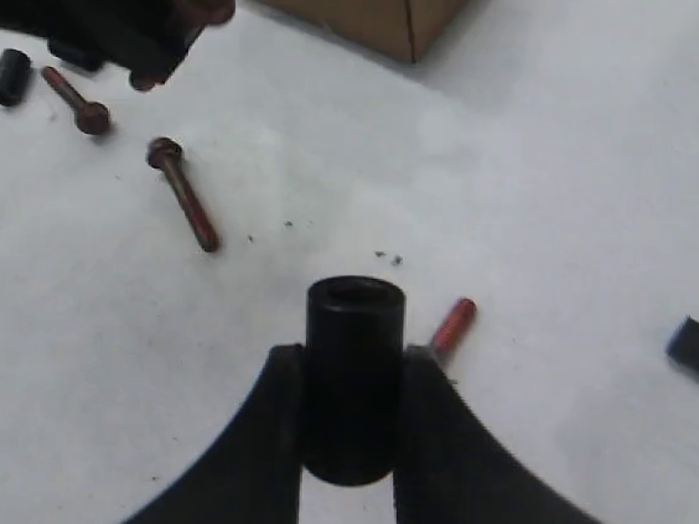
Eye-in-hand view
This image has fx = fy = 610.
Input: Need depth of the sleeve at (355, 330) from the camera.
Output: 106 mm.
Input: Need depth of the spot at pixel (576, 499) from the camera.
Output: 244 mm.
Input: Need depth of the spot at pixel (693, 221) from the camera.
Output: 283 mm.
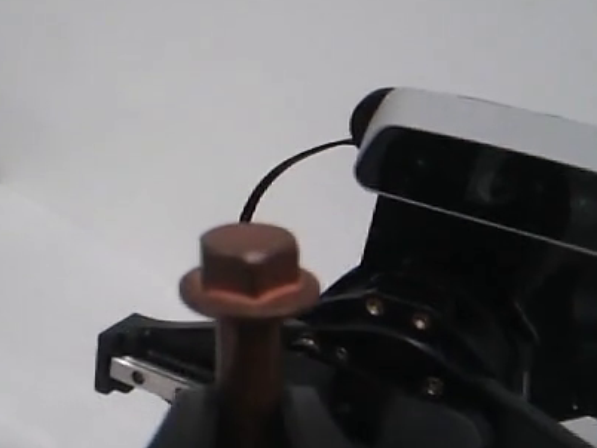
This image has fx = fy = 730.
Input: Need depth of the bolt at (247, 365) from the camera.
Output: 102 mm.
Input: Need depth of the spot at pixel (446, 344) from the camera.
Output: 191 mm.
Input: Need depth of the spot at pixel (541, 196) from the camera.
Output: 187 mm.
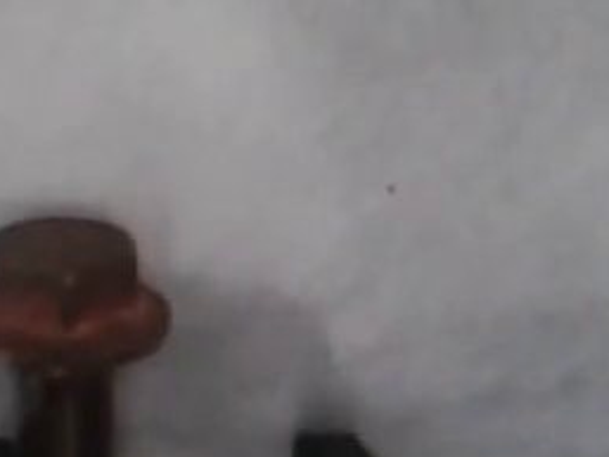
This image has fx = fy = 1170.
Input: Need depth of the rust-coloured bolt at (60, 311) from the camera.
Output: 108 mm.
Input: Need depth of the spot at pixel (385, 159) from the camera.
Output: 114 mm.
Input: Need depth of the spot at pixel (534, 190) from the camera.
Output: 116 mm.
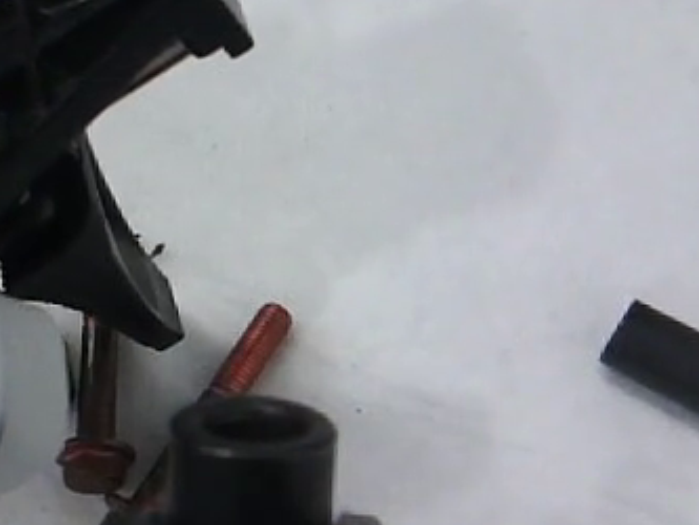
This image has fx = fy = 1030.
Input: Need depth of the spot at pixel (439, 5) from the camera.
Output: 317 mm.
Input: Need depth of the spot at pixel (429, 22) from the camera.
Output: 315 mm.
Input: Need depth of the spot at pixel (192, 372) from the camera.
Output: 267 mm.
